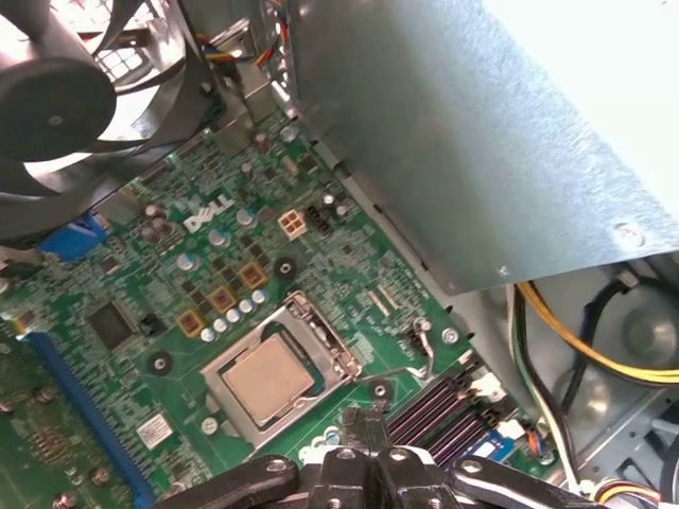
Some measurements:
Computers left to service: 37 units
<question>Please identify which of the case fan at [53, 106] and the cpu at [263, 380] is nearest the camera.</question>
<answer>the case fan</answer>
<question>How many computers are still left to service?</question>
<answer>37 units</answer>
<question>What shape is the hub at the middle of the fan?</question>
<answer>Round, like a disc</answer>
<question>Which of these is closer to the viewer: the green motherboard at [228, 239] or the metal power-supply box at [477, 139]?</question>
<answer>the metal power-supply box</answer>
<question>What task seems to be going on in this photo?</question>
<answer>A gripper is working inside an open desktop computer, apparently to assemble or take apart its components.</answer>
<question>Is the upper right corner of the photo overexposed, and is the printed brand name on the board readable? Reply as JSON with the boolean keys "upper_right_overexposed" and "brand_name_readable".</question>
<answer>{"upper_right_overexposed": true, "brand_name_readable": true}</answer>
